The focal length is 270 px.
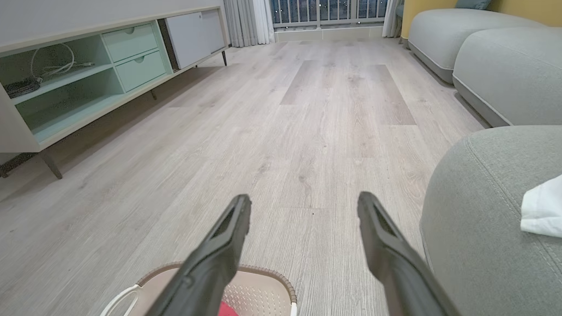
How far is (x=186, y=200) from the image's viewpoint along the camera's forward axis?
97.6 cm

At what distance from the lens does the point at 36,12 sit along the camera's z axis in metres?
1.388

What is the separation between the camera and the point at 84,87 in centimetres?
156.0

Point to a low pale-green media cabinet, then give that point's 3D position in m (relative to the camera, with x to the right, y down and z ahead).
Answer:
(62, 81), at (-0.911, -0.318, 1.186)

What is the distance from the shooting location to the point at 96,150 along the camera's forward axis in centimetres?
143.3

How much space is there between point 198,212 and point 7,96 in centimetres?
76.8

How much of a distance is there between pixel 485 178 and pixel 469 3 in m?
2.534

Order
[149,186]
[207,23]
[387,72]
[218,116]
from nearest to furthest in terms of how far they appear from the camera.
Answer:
1. [149,186]
2. [218,116]
3. [387,72]
4. [207,23]

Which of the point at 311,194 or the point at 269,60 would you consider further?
the point at 269,60

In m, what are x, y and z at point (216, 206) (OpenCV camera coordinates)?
(-0.210, 0.164, 0.919)

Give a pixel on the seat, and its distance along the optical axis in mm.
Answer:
(476, 218), 350 mm

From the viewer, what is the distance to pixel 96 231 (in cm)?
89.5

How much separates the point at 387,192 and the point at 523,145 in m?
0.519

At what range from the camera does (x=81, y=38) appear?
4.524 ft

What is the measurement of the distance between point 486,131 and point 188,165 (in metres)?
1.052

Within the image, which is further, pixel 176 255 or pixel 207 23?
pixel 207 23

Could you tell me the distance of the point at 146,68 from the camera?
1.672 meters

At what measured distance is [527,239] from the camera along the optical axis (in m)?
0.266

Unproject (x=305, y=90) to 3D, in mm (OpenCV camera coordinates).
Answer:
(175, -468, 1901)
